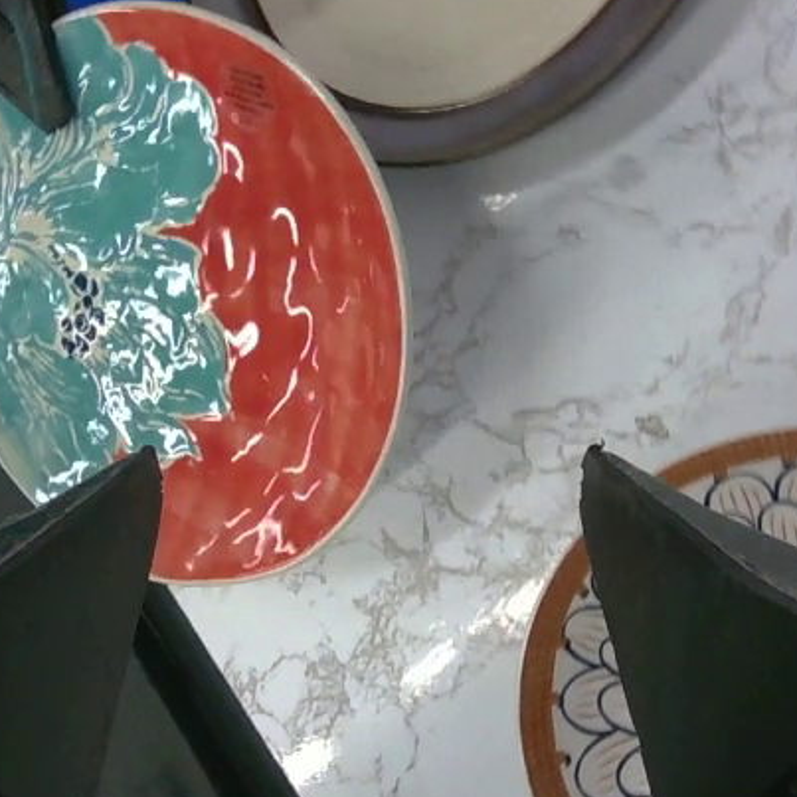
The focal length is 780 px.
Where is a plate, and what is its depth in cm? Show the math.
Position in the image: (169, 271)
Endpoints: (171, 4), (171, 580)
Size in pixels = 580 − 4 = 576 px
Physical size ≈ 20.1 cm
Depth = focal length × physical size ÷ size in pixels = 780 × 20.1 ÷ 576 = 27.2 cm
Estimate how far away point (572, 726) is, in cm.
27.9
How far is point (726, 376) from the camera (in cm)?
27.8
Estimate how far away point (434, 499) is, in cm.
32.3
